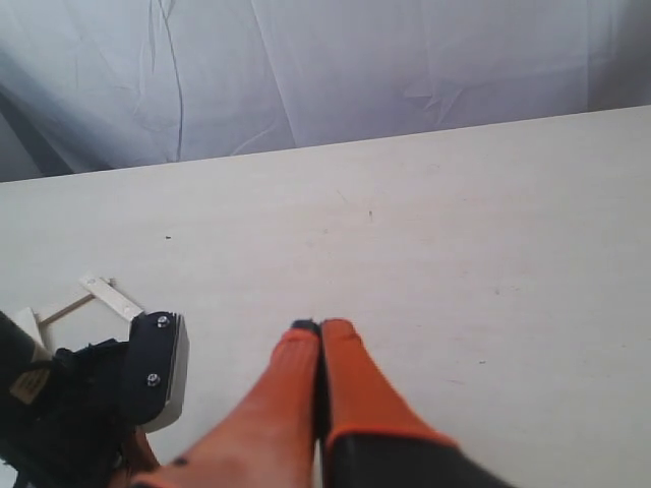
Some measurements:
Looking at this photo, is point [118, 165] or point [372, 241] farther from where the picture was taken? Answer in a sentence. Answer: Point [118, 165], it's more distant.
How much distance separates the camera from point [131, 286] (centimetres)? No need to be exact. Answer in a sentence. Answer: I'd say 59 cm.
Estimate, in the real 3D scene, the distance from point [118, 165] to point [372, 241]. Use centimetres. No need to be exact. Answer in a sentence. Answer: My estimate is 63 cm.
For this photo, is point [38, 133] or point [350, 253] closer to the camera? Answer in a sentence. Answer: That's point [350, 253].
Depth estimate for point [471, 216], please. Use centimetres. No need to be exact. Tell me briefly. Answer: About 57 cm from the camera.
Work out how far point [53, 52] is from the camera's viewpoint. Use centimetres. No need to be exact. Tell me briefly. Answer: 84 cm.
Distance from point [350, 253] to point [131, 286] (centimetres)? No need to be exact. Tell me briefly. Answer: Roughly 26 cm.
